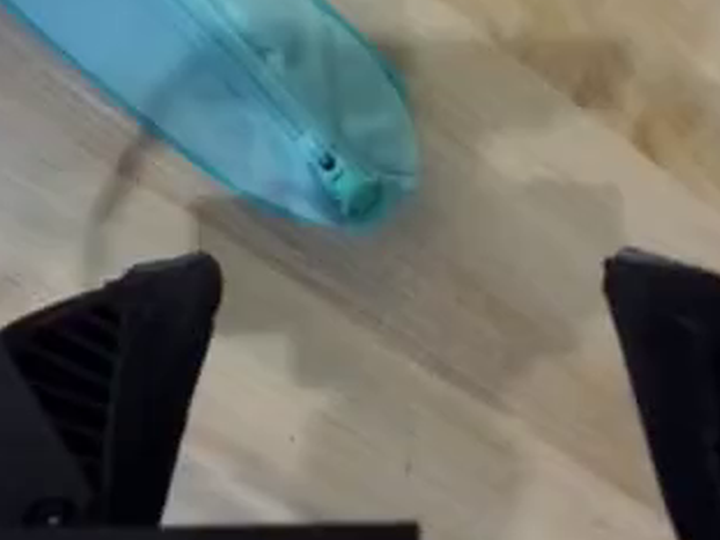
(1) How far away from the viewer does the point at <156, 75> sit?
Solution: It's 29.4 cm away.
(2) In this picture, how far from the camera is the point at <360, 263>?
Solution: Approximately 37.7 cm.
(3) How far apart are the point at <156, 75> and the point at <535, 529> in real space, point to point?
Solution: My estimate is 27.8 cm.
